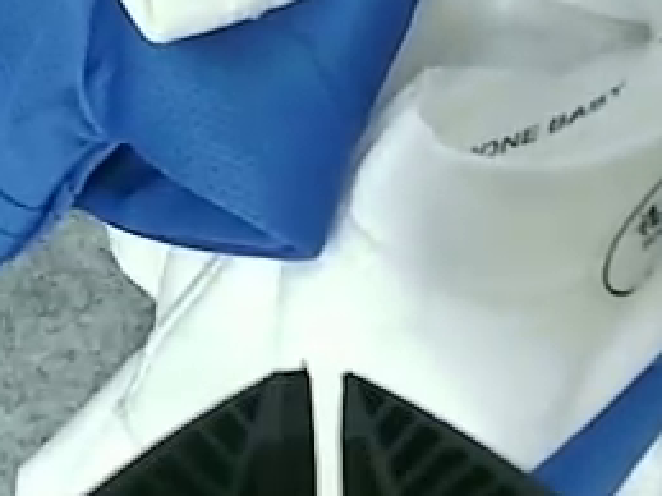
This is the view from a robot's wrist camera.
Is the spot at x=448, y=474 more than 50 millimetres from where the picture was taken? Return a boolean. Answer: true
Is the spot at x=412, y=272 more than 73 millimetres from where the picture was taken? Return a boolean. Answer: true
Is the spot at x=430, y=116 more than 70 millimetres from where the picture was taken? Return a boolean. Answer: true
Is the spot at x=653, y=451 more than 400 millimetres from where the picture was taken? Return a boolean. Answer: false
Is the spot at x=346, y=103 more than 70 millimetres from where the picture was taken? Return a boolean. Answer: true
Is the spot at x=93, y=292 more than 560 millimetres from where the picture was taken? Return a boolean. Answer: false
